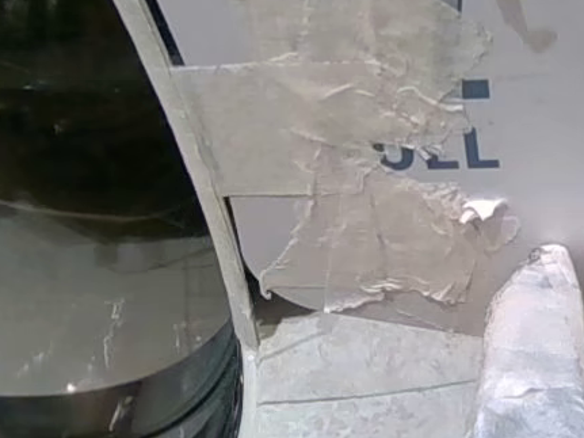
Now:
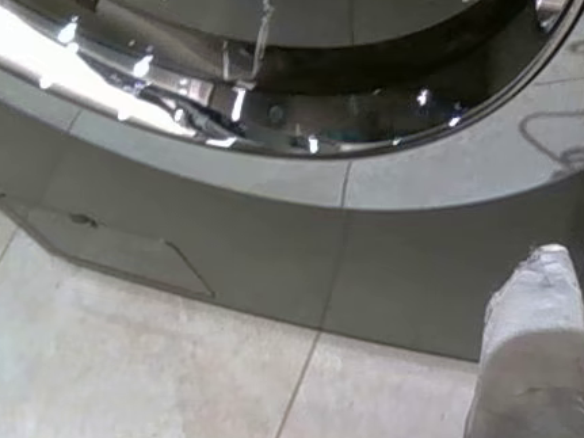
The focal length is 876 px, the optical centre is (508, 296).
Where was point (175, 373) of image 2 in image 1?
out of view
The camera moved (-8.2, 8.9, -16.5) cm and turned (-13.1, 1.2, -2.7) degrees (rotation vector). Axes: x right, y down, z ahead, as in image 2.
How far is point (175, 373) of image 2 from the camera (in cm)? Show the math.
In image 1: out of view, so can't triangulate
Depth by eye ~ 82.7 cm
